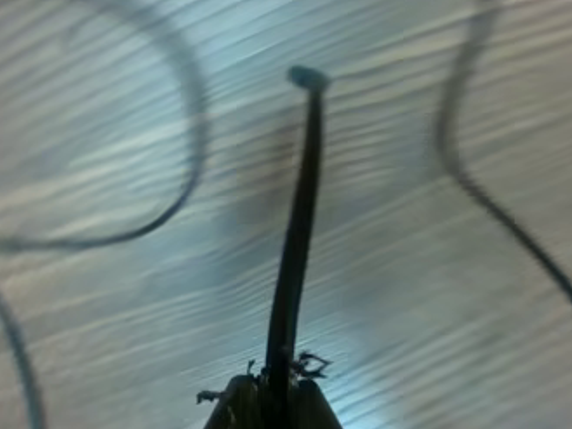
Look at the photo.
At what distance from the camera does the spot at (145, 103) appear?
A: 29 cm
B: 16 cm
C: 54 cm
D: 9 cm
A
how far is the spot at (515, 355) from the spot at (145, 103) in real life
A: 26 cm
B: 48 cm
A
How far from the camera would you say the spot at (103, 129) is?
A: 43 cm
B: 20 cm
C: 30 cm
C
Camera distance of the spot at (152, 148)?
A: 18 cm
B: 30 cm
B
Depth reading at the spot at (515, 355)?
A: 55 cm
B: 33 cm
B
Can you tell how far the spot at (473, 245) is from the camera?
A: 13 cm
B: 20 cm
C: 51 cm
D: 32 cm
D
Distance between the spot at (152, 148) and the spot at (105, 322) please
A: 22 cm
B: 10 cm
B
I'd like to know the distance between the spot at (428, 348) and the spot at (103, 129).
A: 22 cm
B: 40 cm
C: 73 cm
A
